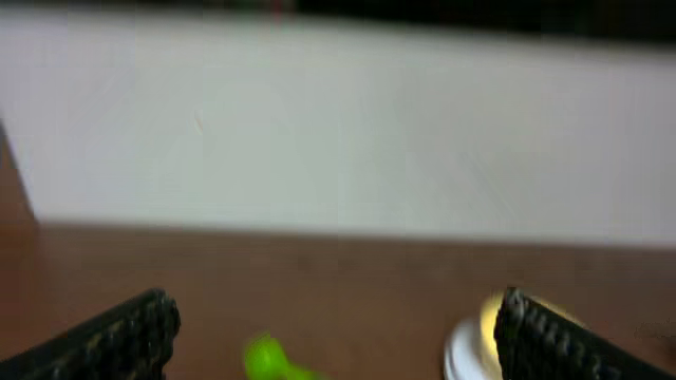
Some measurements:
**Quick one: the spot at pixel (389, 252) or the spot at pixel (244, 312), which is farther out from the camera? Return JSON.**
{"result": "spot at pixel (389, 252)"}

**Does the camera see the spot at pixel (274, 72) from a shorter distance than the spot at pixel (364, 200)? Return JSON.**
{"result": true}

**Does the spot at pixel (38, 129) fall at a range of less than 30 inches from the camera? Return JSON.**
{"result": true}

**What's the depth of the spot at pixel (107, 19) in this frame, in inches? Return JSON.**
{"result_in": 18.4}

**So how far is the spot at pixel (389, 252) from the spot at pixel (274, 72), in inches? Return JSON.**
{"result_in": 13.6}

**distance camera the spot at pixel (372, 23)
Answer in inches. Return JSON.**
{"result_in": 20.2}

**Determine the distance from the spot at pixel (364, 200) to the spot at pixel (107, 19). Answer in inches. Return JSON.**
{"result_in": 18.2}

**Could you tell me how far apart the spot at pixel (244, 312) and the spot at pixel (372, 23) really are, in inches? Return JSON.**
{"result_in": 17.8}

